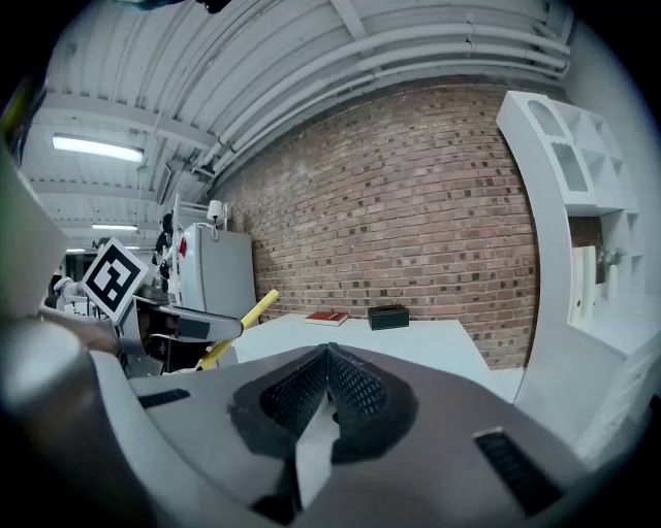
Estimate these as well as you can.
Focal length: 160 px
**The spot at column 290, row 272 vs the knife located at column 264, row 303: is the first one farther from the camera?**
yes

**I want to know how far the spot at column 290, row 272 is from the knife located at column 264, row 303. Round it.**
106 centimetres

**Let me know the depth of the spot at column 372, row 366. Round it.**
7 centimetres

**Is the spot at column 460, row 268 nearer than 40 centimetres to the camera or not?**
no

